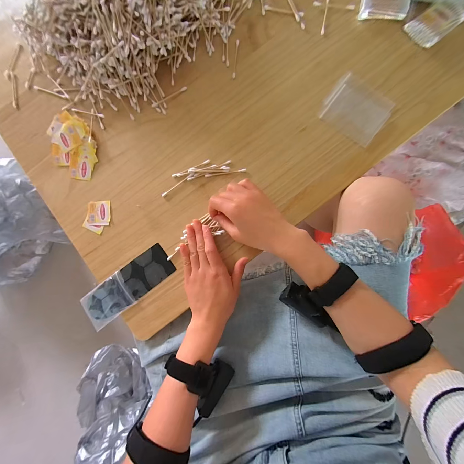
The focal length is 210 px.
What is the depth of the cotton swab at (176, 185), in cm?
37.8
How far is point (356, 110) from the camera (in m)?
0.362
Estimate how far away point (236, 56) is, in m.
0.380
